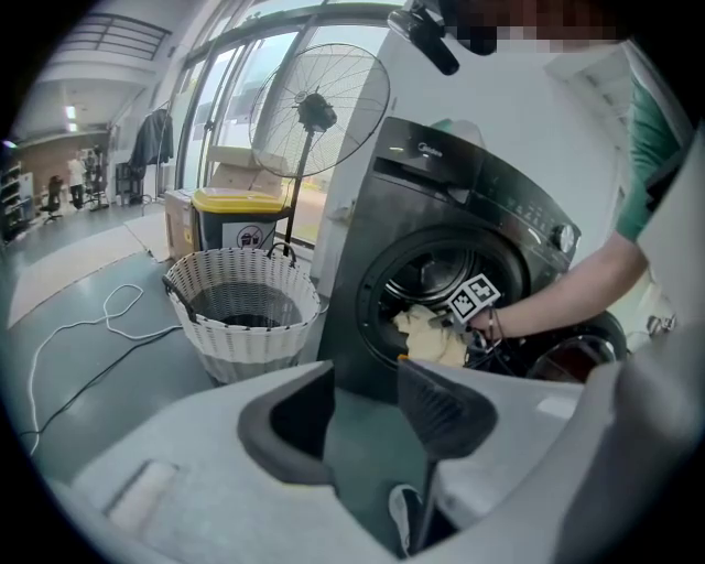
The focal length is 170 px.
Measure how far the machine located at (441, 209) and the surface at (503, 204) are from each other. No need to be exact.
13 centimetres.

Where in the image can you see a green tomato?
I don't see a green tomato.

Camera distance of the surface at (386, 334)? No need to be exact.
45 centimetres.

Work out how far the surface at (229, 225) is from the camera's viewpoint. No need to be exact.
51 centimetres.

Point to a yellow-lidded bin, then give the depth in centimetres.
(238, 215), 51 centimetres

